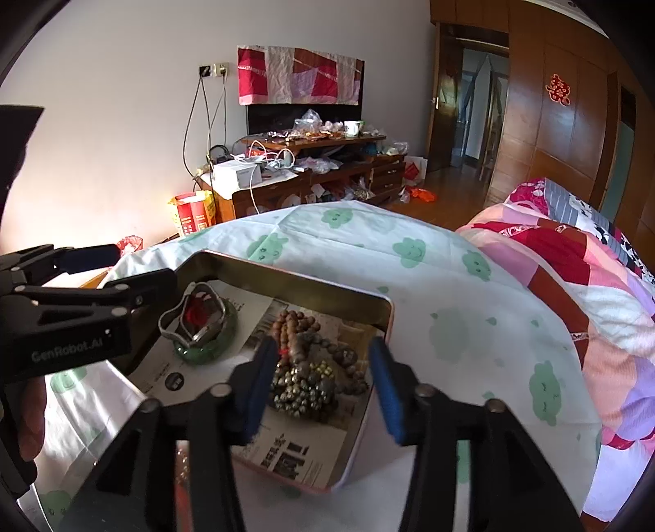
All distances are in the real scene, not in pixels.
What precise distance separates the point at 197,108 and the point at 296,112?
0.583 meters

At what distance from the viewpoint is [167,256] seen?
0.928ft

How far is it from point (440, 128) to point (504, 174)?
1.012 meters

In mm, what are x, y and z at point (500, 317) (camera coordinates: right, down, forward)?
(197, 42, 219)

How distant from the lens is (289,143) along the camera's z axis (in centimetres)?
110.7

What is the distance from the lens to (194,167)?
1174mm

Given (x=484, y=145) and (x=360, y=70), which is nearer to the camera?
(x=360, y=70)

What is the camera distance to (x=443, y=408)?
2.54 inches

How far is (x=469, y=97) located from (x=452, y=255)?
4.357 metres

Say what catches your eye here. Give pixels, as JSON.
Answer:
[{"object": "bangles", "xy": [200, 327]}]

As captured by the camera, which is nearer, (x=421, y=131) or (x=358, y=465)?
(x=358, y=465)

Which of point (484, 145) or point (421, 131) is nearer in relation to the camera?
point (421, 131)

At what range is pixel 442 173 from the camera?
2929mm

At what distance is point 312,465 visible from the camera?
0.420 feet

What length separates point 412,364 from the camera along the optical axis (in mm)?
192

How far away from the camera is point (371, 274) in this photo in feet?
0.905

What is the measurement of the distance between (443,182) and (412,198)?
1.006 metres

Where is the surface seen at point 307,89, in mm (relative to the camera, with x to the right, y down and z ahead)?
(-73, -1116, 1167)
